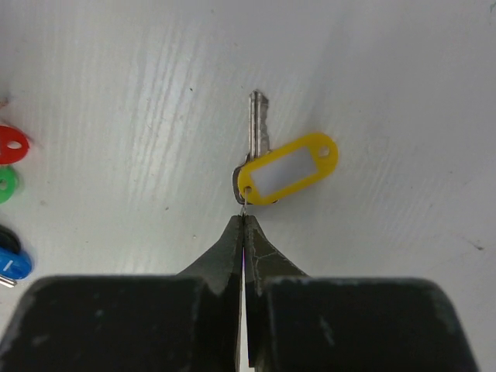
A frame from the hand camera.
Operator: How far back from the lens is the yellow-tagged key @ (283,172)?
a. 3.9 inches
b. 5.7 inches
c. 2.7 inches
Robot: b.
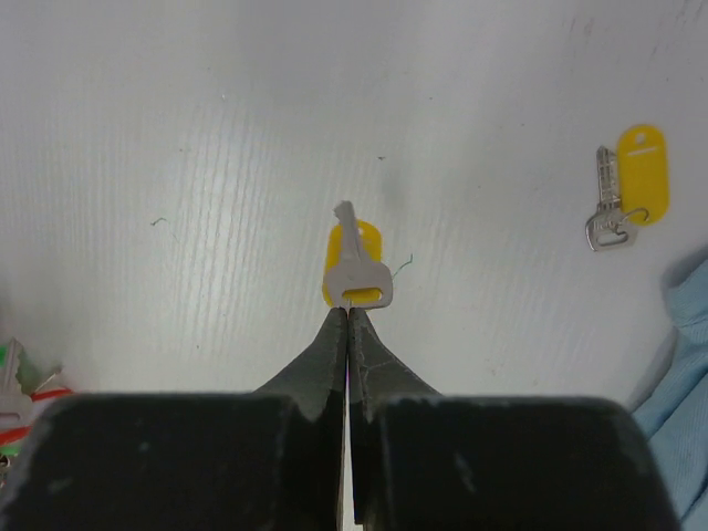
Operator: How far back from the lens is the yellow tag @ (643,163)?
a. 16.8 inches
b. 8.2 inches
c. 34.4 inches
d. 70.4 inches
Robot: b.
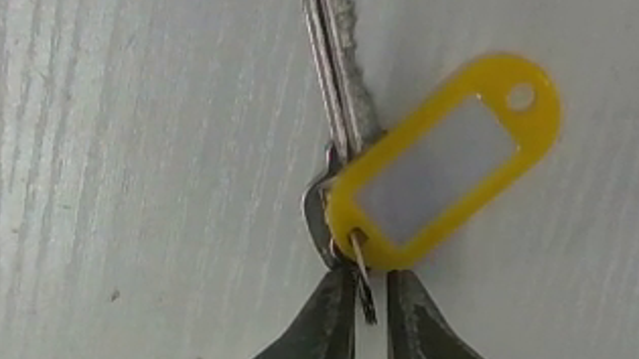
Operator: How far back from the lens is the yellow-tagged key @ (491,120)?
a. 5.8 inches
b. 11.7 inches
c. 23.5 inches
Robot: a.
